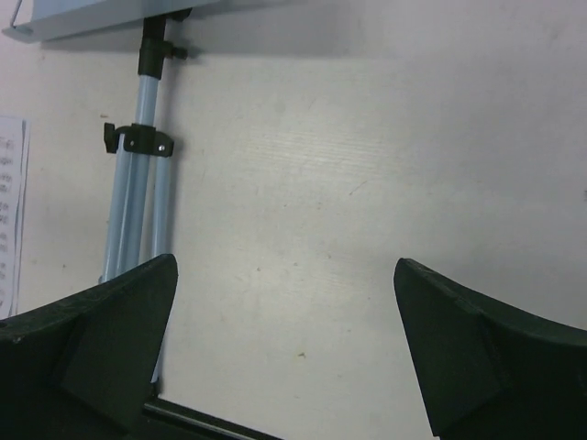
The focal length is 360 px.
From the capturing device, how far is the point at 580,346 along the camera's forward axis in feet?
0.179

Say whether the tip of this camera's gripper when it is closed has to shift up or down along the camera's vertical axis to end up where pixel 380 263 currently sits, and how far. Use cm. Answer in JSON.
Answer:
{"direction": "down", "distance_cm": 2.7}

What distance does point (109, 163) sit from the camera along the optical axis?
0.449 metres

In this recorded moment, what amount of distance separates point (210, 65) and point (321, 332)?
31.8 cm

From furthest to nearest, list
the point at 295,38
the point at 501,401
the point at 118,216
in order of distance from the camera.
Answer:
the point at 118,216 → the point at 295,38 → the point at 501,401

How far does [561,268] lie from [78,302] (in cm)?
37.7

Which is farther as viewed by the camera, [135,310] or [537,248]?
[537,248]

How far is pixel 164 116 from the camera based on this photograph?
0.421m

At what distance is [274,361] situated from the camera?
407 millimetres

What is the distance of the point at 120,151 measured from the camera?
389 mm

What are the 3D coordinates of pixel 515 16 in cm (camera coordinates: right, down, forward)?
(19.7, -17.9, 31.5)

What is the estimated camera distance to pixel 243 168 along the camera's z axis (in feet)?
1.307

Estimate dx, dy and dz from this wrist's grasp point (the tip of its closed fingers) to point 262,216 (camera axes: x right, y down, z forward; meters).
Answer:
(-0.029, -0.021, 0.248)

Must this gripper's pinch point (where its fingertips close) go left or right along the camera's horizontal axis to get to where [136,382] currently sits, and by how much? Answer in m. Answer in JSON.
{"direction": "left", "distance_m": 0.045}

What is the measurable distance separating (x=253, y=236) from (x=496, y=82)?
28.0cm

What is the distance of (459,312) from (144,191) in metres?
0.384

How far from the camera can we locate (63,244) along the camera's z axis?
48.1cm

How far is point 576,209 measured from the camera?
12.37 inches

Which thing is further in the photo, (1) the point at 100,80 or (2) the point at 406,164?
(1) the point at 100,80

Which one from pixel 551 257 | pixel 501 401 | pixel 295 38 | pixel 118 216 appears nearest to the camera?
pixel 501 401

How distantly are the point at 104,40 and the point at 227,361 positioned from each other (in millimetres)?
416

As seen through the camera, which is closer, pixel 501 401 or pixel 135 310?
pixel 501 401

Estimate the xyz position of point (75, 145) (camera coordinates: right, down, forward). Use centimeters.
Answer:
(-27.9, -9.5, 46.2)

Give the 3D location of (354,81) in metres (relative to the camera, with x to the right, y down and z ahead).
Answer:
(0.063, -0.137, 0.357)

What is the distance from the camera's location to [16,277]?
51.0 centimetres

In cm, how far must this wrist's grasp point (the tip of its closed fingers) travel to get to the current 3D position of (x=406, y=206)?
23.7

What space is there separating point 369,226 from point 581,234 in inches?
7.28
